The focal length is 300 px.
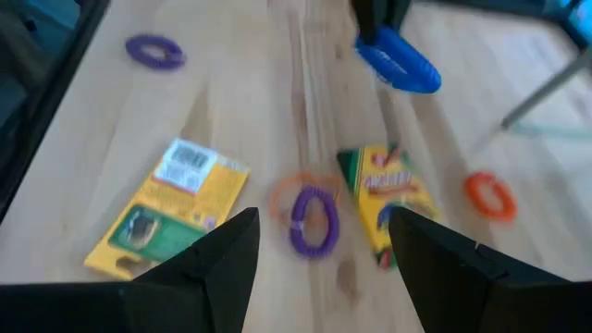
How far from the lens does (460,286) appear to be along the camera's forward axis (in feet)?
0.221

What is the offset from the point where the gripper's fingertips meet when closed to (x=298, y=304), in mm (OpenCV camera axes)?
(-14, 85, 109)

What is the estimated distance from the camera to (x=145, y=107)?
0.281 m

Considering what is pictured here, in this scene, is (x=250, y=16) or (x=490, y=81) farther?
(x=490, y=81)

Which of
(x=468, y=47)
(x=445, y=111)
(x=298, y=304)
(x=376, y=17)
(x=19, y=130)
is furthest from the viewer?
(x=468, y=47)

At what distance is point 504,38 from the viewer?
1.620ft

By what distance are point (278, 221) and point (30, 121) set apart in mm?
226

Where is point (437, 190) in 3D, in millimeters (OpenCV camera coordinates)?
(136, 26, 300)

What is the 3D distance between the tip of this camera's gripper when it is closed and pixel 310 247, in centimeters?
13.4

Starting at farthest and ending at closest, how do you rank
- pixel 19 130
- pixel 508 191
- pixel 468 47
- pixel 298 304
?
1. pixel 468 47
2. pixel 508 191
3. pixel 19 130
4. pixel 298 304

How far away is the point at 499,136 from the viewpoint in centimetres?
36.3

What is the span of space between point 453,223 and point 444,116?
141 mm

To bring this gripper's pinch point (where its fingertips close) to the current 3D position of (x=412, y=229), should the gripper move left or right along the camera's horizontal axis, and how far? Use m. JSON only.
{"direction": "right", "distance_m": 0.022}

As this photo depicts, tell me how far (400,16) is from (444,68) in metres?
0.302

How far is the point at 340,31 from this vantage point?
16.10 inches

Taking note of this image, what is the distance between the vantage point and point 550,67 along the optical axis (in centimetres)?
47.6

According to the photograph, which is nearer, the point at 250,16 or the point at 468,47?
the point at 250,16

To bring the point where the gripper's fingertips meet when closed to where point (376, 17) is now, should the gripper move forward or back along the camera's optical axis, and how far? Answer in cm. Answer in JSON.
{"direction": "forward", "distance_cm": 4.0}

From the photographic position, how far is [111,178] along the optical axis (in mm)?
239

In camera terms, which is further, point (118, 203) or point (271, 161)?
point (271, 161)

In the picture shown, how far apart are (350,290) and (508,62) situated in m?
0.440

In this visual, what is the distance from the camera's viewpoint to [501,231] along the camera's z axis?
0.289 metres

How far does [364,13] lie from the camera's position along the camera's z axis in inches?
6.11

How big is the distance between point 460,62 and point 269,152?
327 mm

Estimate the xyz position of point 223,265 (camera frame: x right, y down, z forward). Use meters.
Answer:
(-0.018, 0.023, 0.068)

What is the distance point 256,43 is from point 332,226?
0.241 meters

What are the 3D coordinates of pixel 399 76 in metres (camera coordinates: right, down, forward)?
(0.048, -0.044, 0.148)
